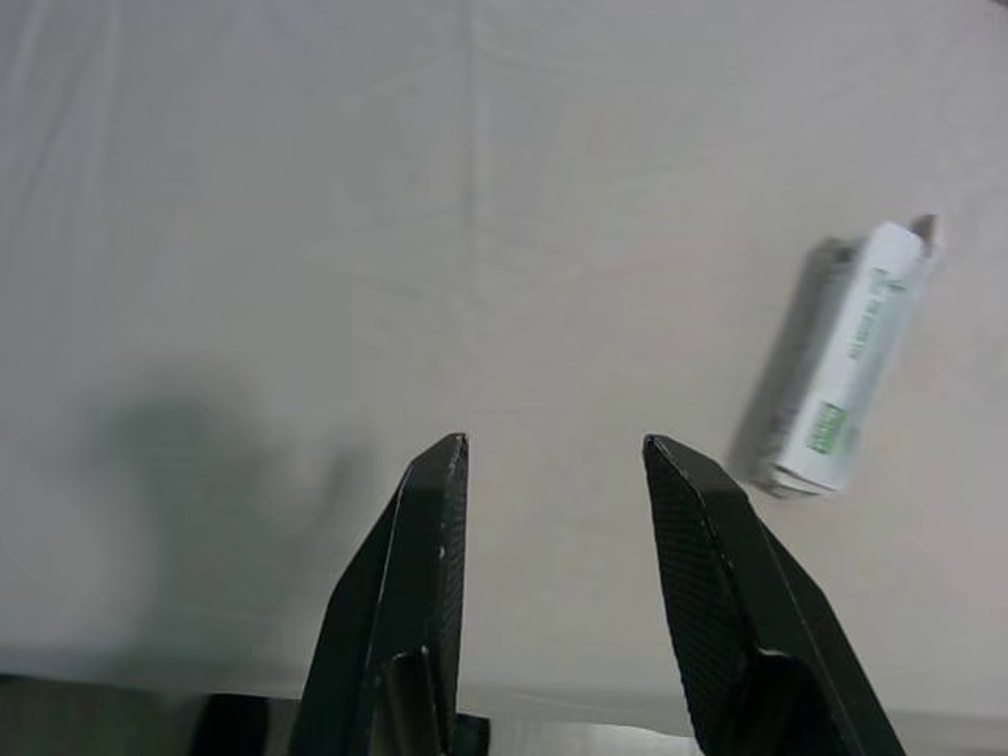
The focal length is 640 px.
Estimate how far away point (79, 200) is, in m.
0.392
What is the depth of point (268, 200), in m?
0.384
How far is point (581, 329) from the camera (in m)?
0.347
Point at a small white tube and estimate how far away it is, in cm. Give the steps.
Location: (838, 361)
Edge pixels: (791, 493), (898, 223)
Size in the image = sqrt((898 - 791)^2 + (493 - 223)^2) = 290 px
True size ≈ 14.8 cm
Depth = focal length * true size / size in the image = 640 * 14.8 / 290 = 32.7 cm
